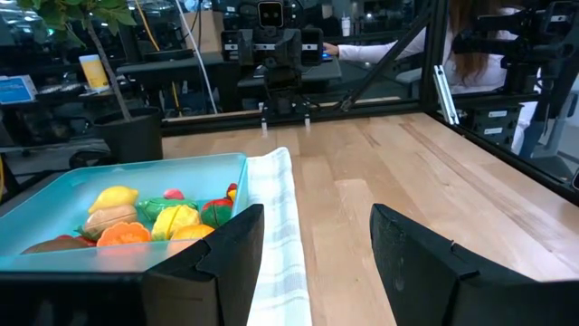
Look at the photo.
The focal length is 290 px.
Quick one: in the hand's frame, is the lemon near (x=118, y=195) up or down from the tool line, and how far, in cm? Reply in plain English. Move the gripper 11.0 centimetres down.
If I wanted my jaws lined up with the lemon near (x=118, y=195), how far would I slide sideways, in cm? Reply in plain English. I'd say 23.9 centimetres left.
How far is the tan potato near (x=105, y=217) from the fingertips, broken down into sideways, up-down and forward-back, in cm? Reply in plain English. 24.2 centimetres left, 12.7 centimetres down and 21.9 centimetres forward.
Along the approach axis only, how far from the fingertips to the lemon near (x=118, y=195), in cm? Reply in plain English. 24.8 centimetres ahead.
